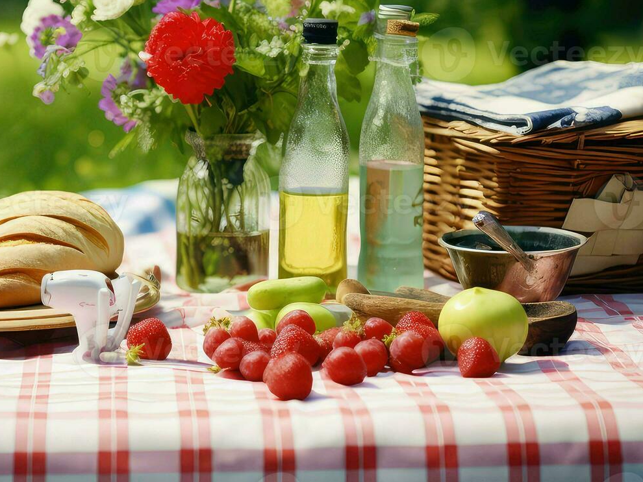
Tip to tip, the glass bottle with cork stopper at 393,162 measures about 0.28 metres.
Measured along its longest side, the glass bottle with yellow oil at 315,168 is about 0.26 metres.
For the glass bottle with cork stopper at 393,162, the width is 0.06 metres.
